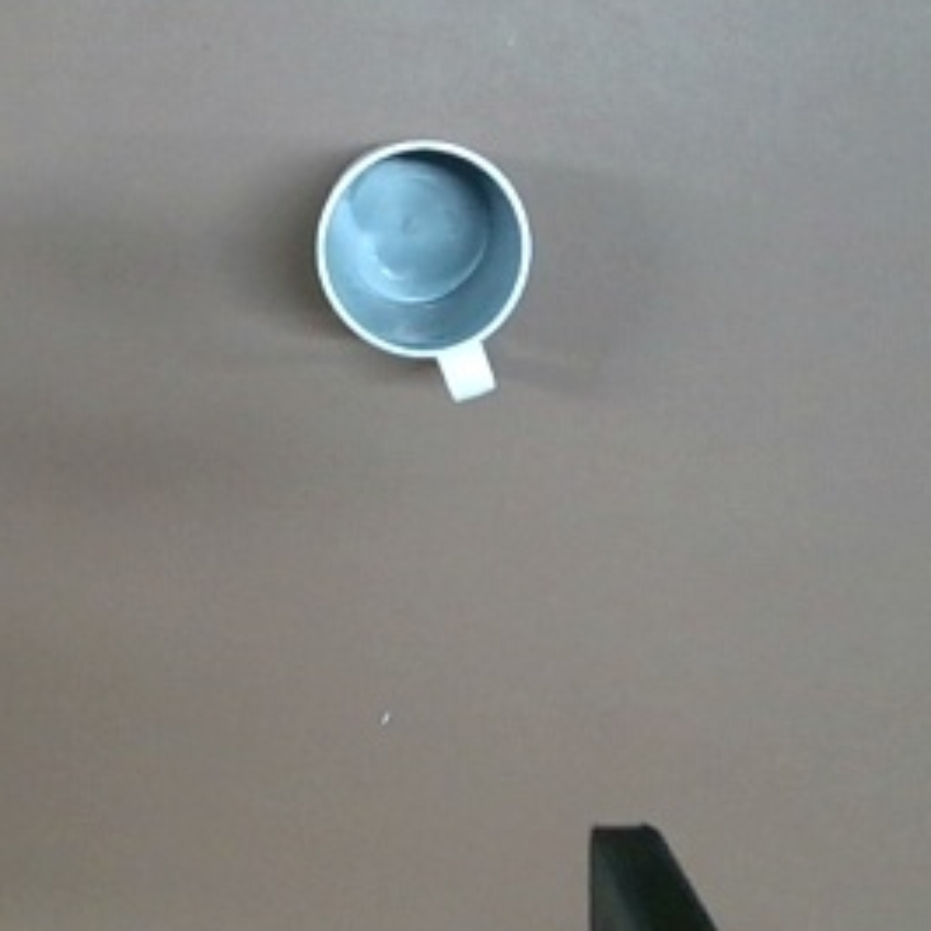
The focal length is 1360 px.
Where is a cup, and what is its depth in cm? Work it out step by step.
Position in the image: (421, 246)
Edge pixels: (389, 356), (457, 143)
Size in the image = √((457 - 389)² + (356 - 143)²) = 224 px
True size ≈ 9.7 cm
Distance from the camera = focal length · true size / size in the image = 1360 · 9.7 / 224 = 58.9 cm
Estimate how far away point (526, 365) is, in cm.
62.0
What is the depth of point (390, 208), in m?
0.604
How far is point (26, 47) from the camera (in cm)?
60.1
